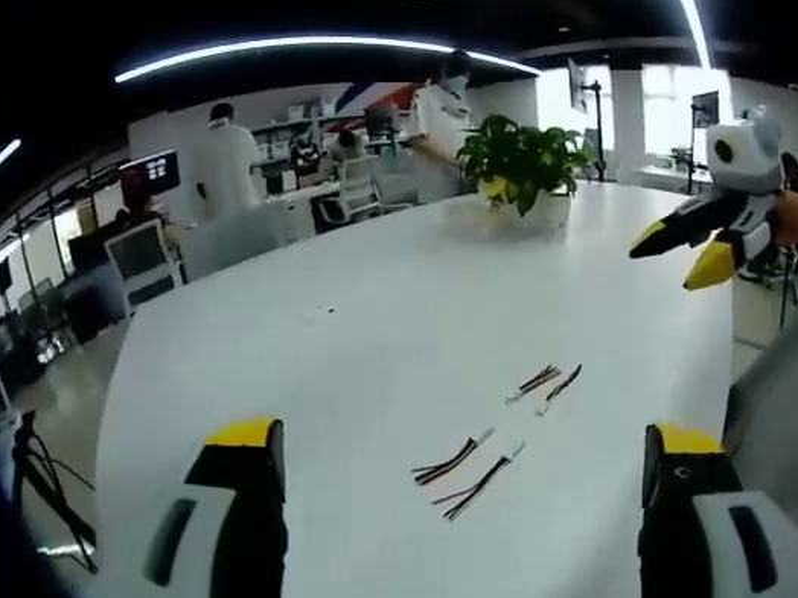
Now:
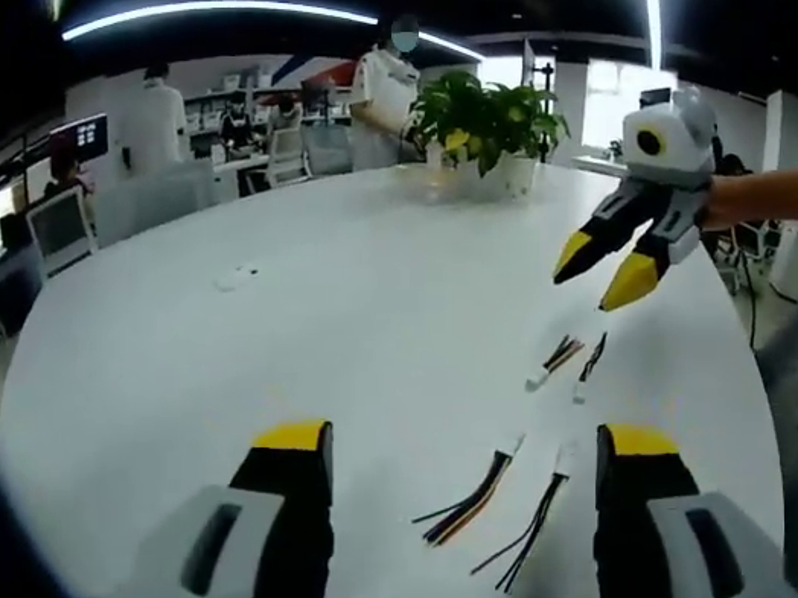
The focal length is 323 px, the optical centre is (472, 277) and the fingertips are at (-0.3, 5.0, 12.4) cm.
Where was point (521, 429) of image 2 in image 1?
[492, 428]
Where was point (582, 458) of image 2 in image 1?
[526, 452]
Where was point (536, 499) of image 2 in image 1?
[485, 471]
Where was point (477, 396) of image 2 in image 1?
[470, 404]
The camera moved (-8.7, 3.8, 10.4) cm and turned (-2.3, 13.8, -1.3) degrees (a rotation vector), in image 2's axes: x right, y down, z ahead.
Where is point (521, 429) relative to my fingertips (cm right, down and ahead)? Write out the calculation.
Same point in image 1: (492, 428)
Lens distortion: small
With the camera's turn undone = (492, 428) rotated by (2.3, -13.8, 1.3) degrees = (411, 414)
Parallax in x = 411 − 521 = -110 px
Pixels from centre = 411 − 472 = -61 px
Depth = (focal length × move right − pixels from centre × move ahead) ÷ parallax = (323 × (-8.7) − (-61) × 10.4) ÷ (-110) = (-2810.1 − (-634.4)) ÷ (-110) = -2175.7 ÷ (-110) = 19.8 cm
Right of the camera ≈ 3.3 cm
Down from the camera ≈ 10.2 cm
Offset = (right, down, depth) − fingertips = (3.3, 10.2, 19.8) − (-0.3, 5.0, 12.4) = (3.6, 5.2, 7.4) cm
Between the fingers? no
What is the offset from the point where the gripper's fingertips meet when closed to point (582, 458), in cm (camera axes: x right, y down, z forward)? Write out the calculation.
Same point in image 1: (526, 452)
Lens distortion: too large to triangulate
Depth by eye ≈ 16.7 cm
Right of the camera ≈ 6.8 cm
Down from the camera ≈ 11.1 cm
Offset = (right, down, depth) − fingertips = (6.8, 11.1, 16.7) − (-0.3, 5.0, 12.4) = (7.1, 6.1, 4.3) cm
Between the fingers? no
